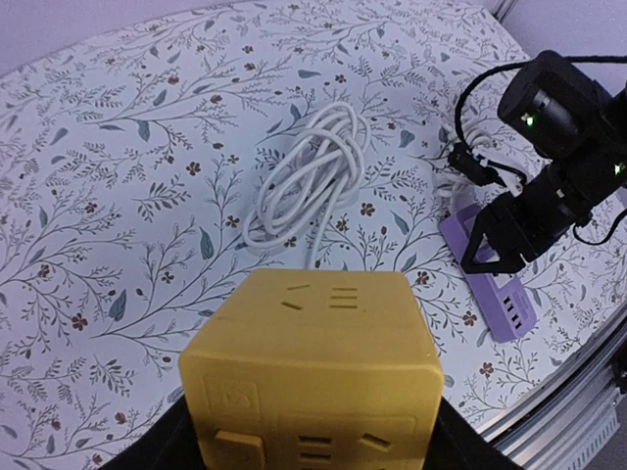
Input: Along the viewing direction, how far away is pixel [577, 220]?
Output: 9.0 inches
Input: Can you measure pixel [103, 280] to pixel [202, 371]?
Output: 11.7 inches
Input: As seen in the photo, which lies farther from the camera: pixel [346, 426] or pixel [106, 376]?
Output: Pixel [106, 376]
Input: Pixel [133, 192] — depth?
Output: 13.1 inches
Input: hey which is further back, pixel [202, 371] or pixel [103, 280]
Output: Pixel [103, 280]
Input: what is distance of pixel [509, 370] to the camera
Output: 12.5 inches
